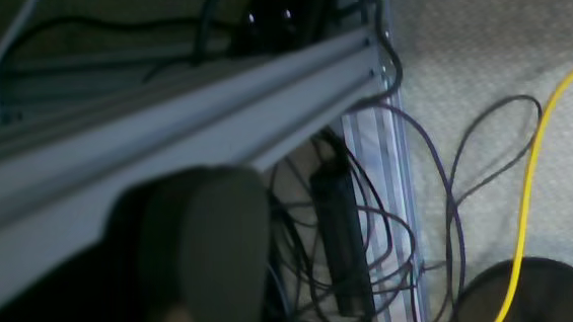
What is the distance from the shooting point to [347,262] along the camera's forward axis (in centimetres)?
65.5

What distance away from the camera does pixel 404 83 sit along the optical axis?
2.027 feet

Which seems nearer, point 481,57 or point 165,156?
point 165,156

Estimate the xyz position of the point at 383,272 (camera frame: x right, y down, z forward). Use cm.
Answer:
(11.8, 13.6, 66.6)

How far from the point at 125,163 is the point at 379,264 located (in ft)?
1.546

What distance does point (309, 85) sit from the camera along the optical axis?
0.396 metres

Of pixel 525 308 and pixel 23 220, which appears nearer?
pixel 23 220

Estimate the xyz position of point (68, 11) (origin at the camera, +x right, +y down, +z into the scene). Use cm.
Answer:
(-24.0, -16.7, 75.3)

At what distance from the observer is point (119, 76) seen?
725mm

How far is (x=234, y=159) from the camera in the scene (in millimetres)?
309

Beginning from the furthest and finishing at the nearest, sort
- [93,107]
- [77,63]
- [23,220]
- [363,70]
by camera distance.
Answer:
[77,63]
[363,70]
[93,107]
[23,220]

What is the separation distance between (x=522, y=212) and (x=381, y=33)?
10.26 inches

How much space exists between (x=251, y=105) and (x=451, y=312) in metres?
0.478

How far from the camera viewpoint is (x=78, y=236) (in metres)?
0.214

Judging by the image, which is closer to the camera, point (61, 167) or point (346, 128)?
point (61, 167)

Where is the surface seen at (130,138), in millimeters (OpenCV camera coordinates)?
(-59, -8, 247)

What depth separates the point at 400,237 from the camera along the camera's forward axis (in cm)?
64.1

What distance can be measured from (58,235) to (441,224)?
0.516 m

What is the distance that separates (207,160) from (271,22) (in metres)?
0.176

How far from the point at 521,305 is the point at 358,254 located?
0.212 meters

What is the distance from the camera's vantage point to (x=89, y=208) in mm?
220

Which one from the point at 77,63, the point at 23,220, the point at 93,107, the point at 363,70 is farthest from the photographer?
the point at 77,63

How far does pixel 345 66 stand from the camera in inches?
18.09
